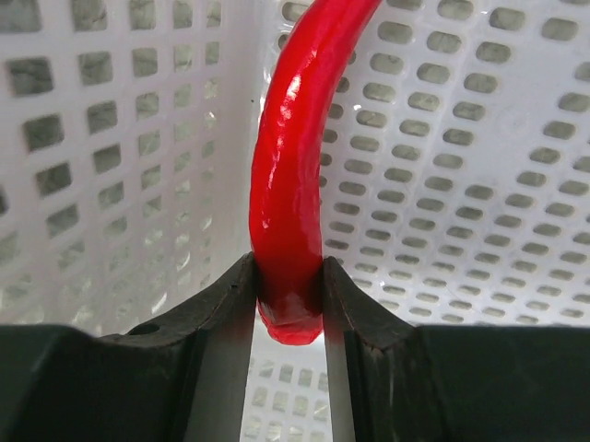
distance from the basket seen at (442,166) to the red chili seen at (288,184)?
a) 0.7 inches
b) 1.3 inches
c) 4.8 inches
d) 2.5 inches
Answer: d
How far does the camera sit from the red chili seen at (288,184)?
a) 2.7 inches
b) 4.4 inches
c) 11.7 inches
d) 7.2 inches
Answer: b
I'd like to know the distance between the spot at pixel (202,173) and the spot at pixel (245,122). Report lengths in inches.
Answer: 1.0 inches
How far does the camera sit from the spot at pixel (407,218)?
a) 5.9 inches
b) 4.0 inches
Answer: a
Order the spot at pixel (251,398) and the basket seen at (442,166) by distance to the camera: which is closest?
a) the basket seen at (442,166)
b) the spot at pixel (251,398)
Answer: a
